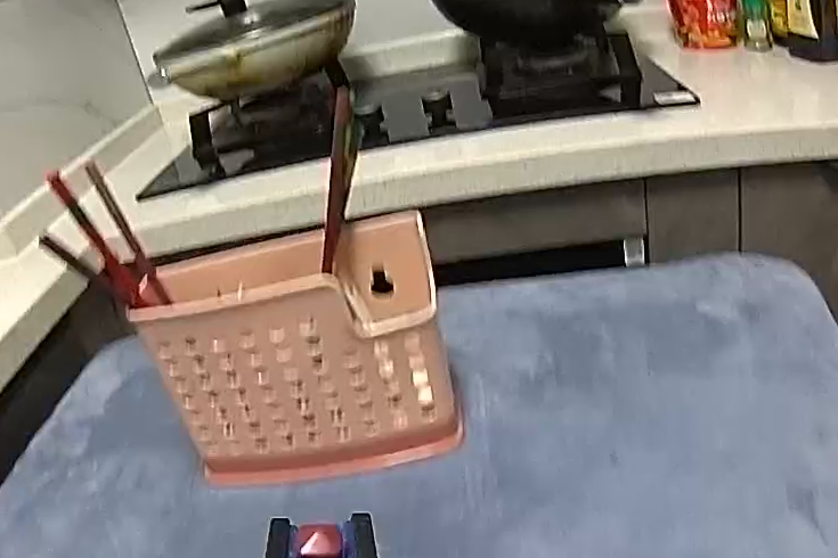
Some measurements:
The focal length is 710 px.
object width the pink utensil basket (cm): 17.9
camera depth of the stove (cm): 85.7
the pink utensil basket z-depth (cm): 43.2
